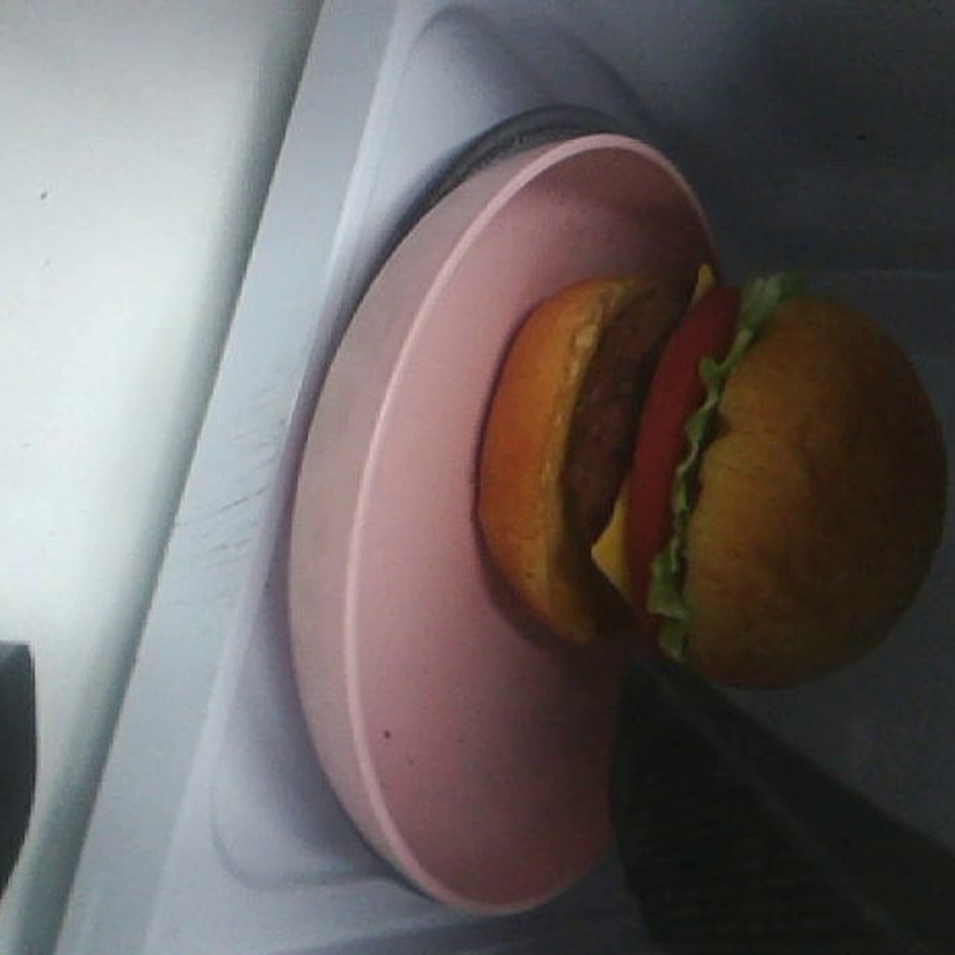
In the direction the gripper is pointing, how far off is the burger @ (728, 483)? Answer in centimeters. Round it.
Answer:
12cm
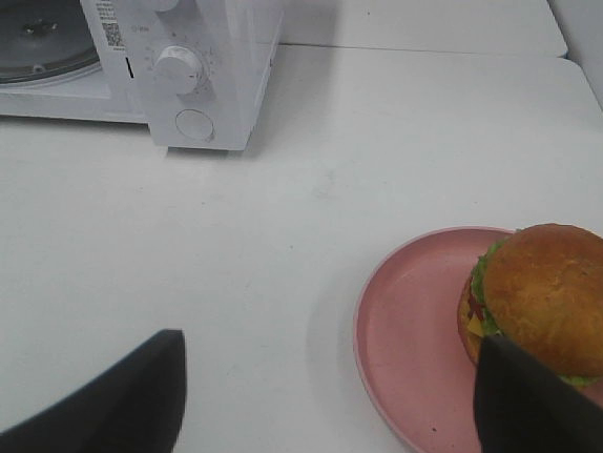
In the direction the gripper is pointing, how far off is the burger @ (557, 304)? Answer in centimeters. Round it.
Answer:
18cm
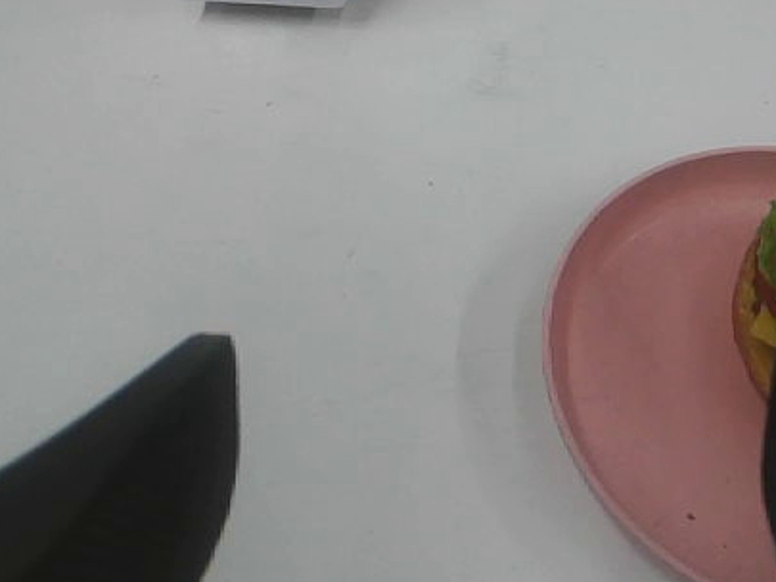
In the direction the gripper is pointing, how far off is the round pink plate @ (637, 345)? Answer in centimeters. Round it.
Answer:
25cm
